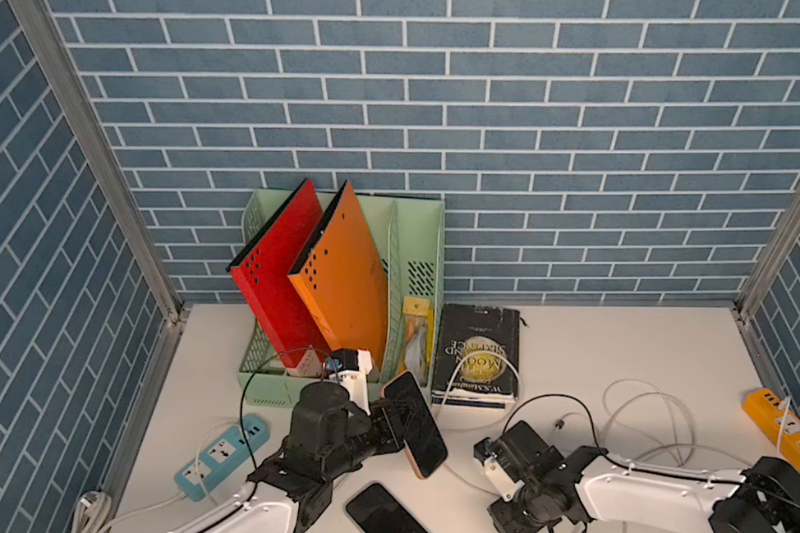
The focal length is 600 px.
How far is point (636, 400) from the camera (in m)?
1.094
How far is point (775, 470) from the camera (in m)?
0.519
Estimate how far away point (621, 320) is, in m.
1.236
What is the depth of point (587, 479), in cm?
65.2
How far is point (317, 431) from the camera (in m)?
0.657
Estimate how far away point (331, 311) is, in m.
0.888
